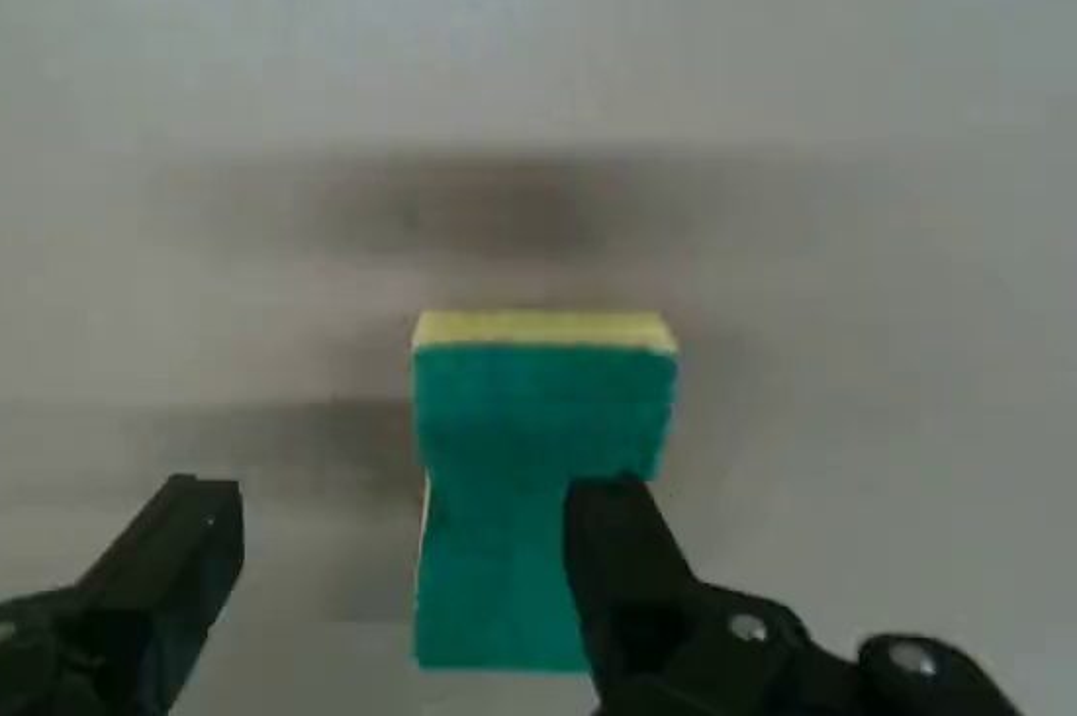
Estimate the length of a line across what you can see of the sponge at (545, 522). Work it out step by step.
True size ≈ 10.2 cm
Endpoints: (545, 313), (545, 670)
Size in the image = 670 - 313 = 357 px
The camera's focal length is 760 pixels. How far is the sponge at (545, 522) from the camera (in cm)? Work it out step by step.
Depth = focal length * true size / size in the image = 760 * 10.2 / 357 = 21.7 cm
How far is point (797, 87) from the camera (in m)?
0.21
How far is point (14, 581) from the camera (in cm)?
24.3
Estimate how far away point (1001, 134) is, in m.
0.21
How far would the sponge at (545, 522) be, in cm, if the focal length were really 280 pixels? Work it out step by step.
Depth = focal length * true size / size in the image = 280 * 10.2 / 357 = 8.0 cm
